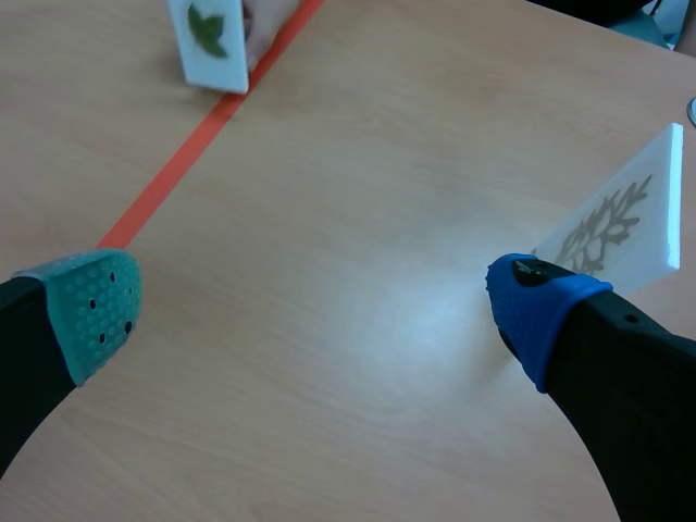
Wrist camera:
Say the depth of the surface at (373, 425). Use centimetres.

28.6

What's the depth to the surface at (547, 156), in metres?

0.415

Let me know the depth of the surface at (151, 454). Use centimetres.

26.6

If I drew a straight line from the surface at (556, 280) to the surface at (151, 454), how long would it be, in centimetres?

27.3

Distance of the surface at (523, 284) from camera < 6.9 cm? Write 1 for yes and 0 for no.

0

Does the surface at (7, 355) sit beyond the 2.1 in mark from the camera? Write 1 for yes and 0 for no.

1

